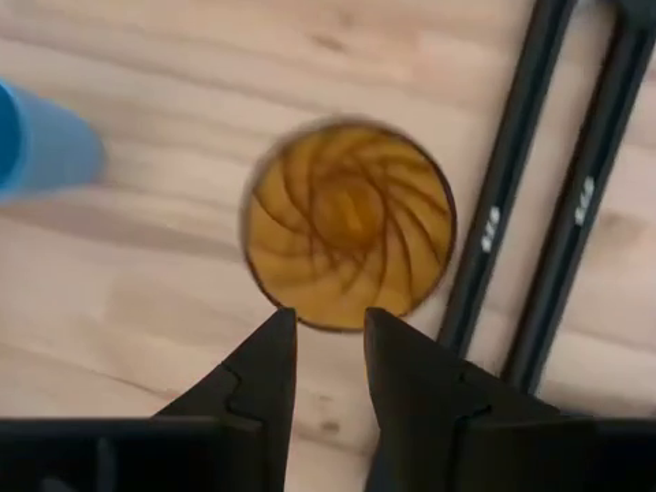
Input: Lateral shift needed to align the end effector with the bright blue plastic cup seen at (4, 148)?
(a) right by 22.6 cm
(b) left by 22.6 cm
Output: b
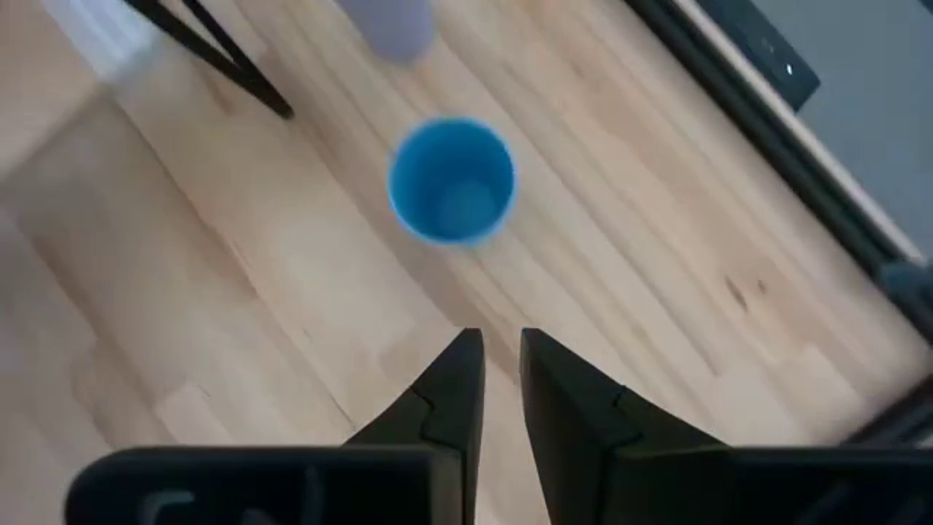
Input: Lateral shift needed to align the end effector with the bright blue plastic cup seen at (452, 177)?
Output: Left by 1.9 cm
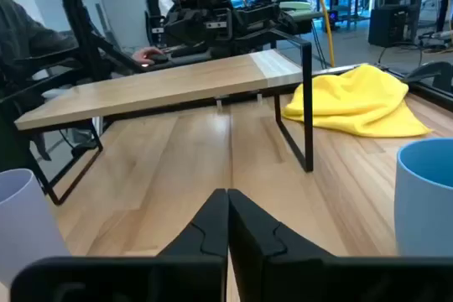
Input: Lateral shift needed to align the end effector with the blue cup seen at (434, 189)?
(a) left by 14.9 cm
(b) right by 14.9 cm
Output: b
